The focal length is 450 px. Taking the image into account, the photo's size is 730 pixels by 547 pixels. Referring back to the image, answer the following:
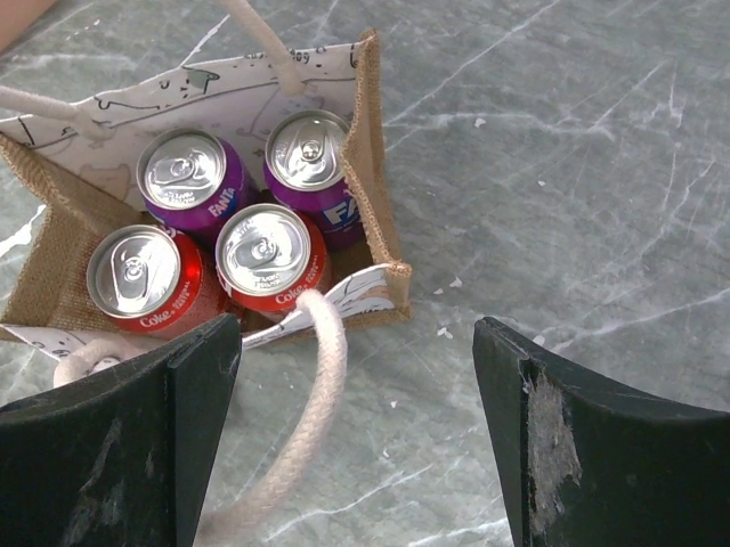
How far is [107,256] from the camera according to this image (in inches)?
9.95

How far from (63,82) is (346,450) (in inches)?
16.55

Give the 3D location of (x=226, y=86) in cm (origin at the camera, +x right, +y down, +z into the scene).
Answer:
(-8.4, -10.5, 25.3)

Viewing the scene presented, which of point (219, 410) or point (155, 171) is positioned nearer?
point (219, 410)

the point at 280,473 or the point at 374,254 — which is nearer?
the point at 280,473

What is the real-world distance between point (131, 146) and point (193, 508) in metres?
0.249

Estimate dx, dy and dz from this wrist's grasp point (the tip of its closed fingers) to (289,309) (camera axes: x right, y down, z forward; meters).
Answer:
(-0.046, 0.006, 0.112)

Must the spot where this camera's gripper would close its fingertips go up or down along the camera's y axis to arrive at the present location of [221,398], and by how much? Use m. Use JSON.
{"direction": "down", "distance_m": 0.020}

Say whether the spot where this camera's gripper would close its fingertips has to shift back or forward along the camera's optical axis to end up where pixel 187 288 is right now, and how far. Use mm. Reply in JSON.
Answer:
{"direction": "forward", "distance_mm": 104}

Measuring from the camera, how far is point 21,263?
0.375 meters

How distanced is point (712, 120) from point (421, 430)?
14.52 inches

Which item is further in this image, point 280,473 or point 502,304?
point 502,304

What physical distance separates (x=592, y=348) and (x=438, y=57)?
0.288 m

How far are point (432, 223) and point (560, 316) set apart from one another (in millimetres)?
126

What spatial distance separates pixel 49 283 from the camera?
0.231 meters

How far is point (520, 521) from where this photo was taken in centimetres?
10.4

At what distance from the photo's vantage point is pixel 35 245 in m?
0.218

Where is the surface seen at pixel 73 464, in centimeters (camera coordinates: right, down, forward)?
(-4.2, 2.7, 6.2)

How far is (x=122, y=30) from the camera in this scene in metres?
0.429

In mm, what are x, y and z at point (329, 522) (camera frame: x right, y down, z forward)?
(-32, 183, 323)

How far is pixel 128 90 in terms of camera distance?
23.5 cm

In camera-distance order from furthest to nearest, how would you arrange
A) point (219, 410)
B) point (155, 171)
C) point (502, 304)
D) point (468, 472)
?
1. point (502, 304)
2. point (468, 472)
3. point (155, 171)
4. point (219, 410)

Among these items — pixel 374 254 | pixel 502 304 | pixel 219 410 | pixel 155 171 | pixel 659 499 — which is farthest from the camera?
pixel 502 304

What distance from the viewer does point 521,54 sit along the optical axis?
41.1 cm

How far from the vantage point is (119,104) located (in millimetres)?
242

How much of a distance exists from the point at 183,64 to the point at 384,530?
43.7 centimetres

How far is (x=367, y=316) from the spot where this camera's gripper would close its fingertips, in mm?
204
